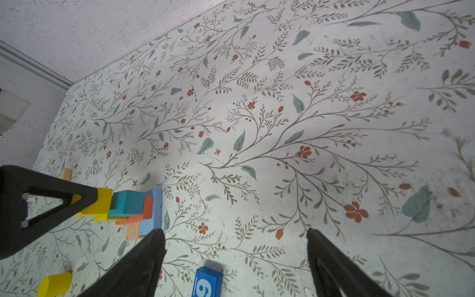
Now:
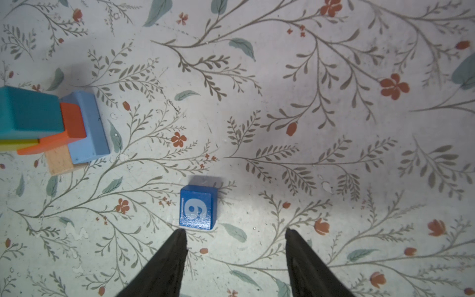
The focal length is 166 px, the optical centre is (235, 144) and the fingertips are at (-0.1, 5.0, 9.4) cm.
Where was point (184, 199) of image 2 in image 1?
[198, 278]
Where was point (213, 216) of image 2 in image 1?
out of view
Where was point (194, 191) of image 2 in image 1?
[205, 273]
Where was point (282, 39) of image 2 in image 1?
[273, 169]
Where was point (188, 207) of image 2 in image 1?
[199, 285]
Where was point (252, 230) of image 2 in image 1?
out of view
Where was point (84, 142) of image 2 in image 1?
[149, 221]
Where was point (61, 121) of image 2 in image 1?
[142, 208]
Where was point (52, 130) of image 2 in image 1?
[136, 213]
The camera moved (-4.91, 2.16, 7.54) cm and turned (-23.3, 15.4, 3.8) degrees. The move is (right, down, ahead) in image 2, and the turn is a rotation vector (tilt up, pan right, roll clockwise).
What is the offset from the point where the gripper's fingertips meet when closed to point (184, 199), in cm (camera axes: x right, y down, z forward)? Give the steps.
Match in image 1: (198, 278)
Lens distortion: small, but non-square pixels can throw off triangulation
Depth by eye ~ 14.1 cm
Right of the camera ~ -4.3 cm
Down from the camera ~ 4.4 cm
From the fingertips = (right, down, depth) - fingertips = (-4.3, 4.4, 14.1) - (-0.1, 5.0, 9.4) = (-4.2, -0.6, 4.7) cm
Between the fingers? no
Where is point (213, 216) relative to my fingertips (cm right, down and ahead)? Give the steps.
Match in image 1: out of view, so can't triangulate
Depth by eye ~ 14.2 cm
Right of the camera ~ -1.9 cm
Down from the camera ~ 5.8 cm
From the fingertips = (right, down, depth) - fingertips = (-1.9, 5.8, 14.2) - (-0.1, 5.0, 9.4) = (-1.8, 0.8, 4.8) cm
Between the fingers? no
